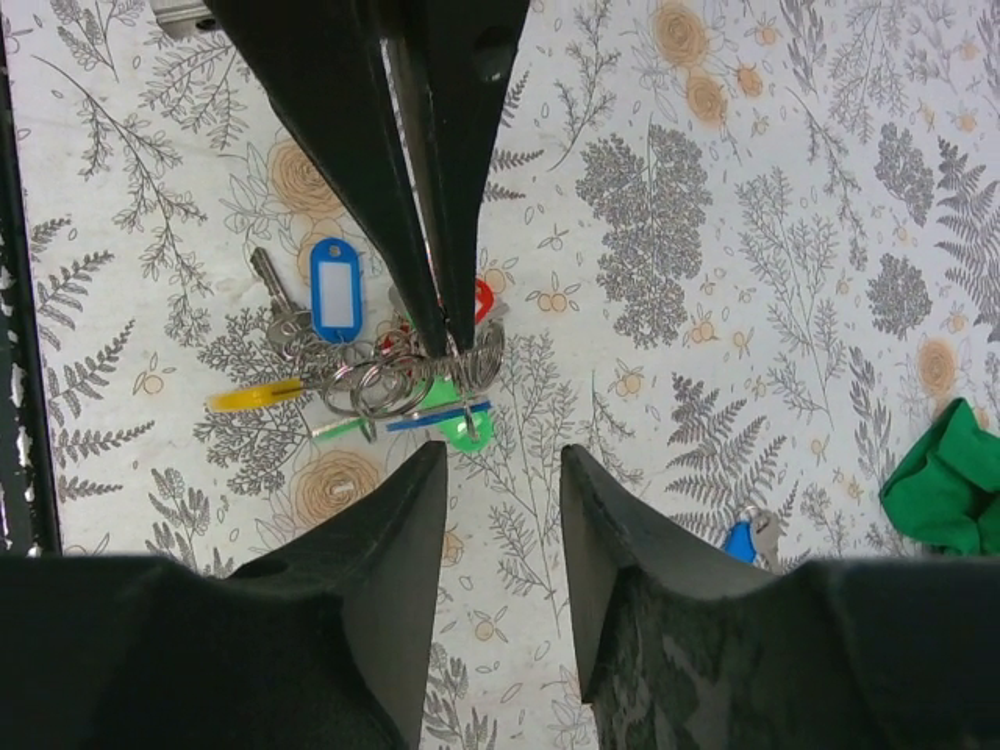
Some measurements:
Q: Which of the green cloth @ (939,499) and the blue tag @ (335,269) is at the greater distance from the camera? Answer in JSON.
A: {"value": "green cloth"}
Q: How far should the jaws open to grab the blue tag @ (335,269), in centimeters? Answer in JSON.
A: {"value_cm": 2.1}
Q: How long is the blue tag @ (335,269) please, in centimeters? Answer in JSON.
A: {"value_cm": 4.8}
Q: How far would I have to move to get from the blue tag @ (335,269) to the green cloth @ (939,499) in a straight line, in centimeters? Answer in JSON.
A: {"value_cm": 41.1}
